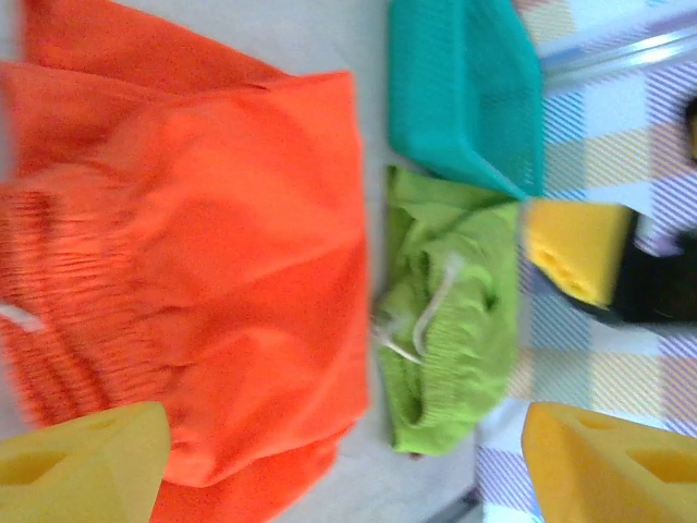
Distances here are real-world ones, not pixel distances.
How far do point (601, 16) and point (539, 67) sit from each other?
0.10 meters

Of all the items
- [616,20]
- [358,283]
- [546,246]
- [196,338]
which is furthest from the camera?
[616,20]

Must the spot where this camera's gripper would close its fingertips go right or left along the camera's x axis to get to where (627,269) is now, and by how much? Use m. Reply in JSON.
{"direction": "right", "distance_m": 0.151}

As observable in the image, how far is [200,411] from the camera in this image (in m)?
0.24

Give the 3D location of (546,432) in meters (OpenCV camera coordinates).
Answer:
(0.041, 0.034, 0.084)

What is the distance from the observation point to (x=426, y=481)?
21.67 inches

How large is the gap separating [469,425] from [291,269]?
1.136 feet

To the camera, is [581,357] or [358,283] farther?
[581,357]

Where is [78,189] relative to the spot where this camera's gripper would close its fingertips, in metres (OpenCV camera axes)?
(-0.114, -0.067, 0.089)

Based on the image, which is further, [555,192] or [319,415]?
[555,192]

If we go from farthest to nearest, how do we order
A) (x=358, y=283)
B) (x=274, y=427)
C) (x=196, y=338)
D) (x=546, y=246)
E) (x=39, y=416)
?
1. (x=358, y=283)
2. (x=274, y=427)
3. (x=196, y=338)
4. (x=546, y=246)
5. (x=39, y=416)

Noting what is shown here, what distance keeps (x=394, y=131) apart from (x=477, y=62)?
289mm

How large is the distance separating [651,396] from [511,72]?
538mm

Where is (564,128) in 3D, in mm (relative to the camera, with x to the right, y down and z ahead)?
(385, -233, 734)

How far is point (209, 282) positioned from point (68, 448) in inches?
7.45

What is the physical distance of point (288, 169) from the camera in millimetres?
282

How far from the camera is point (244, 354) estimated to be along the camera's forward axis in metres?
0.27

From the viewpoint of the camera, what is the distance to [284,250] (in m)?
0.29

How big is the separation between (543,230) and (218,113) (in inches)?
7.43

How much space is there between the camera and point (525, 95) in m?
0.70

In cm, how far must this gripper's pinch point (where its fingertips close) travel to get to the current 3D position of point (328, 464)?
28.8

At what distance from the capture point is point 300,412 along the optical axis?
292 mm

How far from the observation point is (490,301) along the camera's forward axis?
544 millimetres

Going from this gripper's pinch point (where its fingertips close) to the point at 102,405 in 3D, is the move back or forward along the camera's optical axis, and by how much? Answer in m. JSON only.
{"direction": "forward", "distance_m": 0.103}

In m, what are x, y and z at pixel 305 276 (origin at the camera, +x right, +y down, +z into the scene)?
(-0.027, 0.010, 0.320)

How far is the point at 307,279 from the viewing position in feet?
1.06

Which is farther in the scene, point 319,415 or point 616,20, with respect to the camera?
point 616,20
